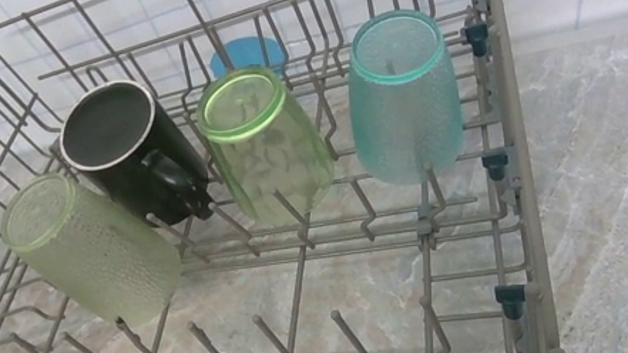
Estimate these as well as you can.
**Imagine looking back at the camera from the far side of the scene. Would the black mug be on your right or left compared to the teal tumbler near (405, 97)?**
right

**Counting items across the picture from one side, which side, right or left, should you count from for the teal tumbler to be counted before the black mug?**
right

